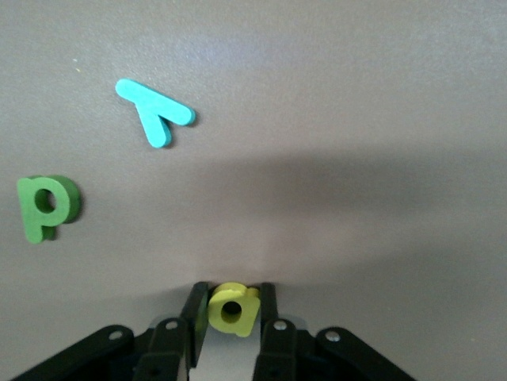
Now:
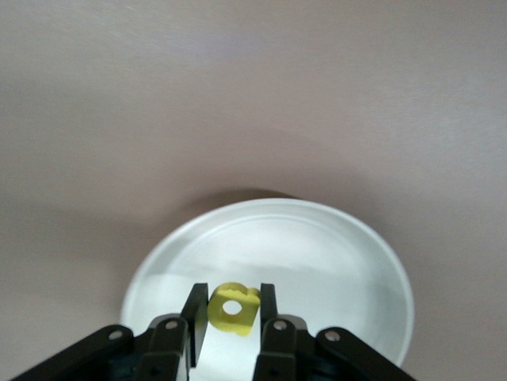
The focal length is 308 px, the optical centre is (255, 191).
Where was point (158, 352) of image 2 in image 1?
on the gripper
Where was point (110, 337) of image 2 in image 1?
on the gripper
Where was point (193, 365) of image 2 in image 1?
moved
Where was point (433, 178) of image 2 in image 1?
out of view
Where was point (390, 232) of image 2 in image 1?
out of view
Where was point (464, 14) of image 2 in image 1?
out of view
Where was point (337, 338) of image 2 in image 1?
on the gripper
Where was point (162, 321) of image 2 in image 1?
on the gripper
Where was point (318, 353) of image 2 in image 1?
on the gripper
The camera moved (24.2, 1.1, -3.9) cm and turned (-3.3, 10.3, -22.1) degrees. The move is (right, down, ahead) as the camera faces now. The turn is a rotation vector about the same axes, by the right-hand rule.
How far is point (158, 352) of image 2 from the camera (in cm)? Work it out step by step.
Same point in image 1: it moves with the camera, so can't triangulate
Depth by eye ≈ 9.9 cm
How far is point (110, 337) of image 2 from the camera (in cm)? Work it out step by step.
Same point in image 1: it moves with the camera, so can't triangulate
Depth by eye ≈ 10.8 cm
